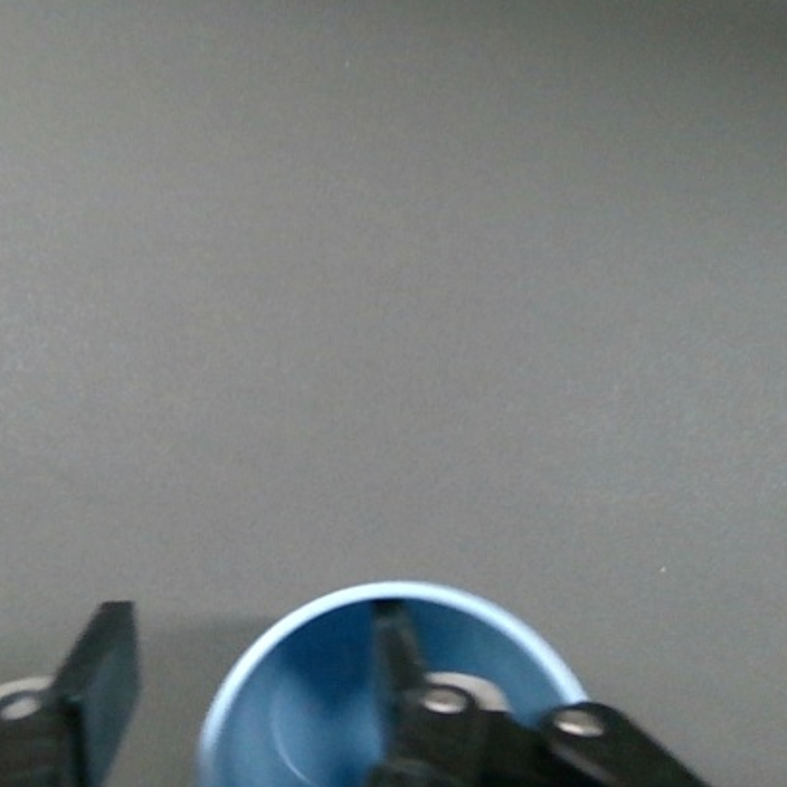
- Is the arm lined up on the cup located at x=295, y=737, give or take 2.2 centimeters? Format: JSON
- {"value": false}
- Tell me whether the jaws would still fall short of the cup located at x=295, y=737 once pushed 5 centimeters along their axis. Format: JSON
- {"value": false}
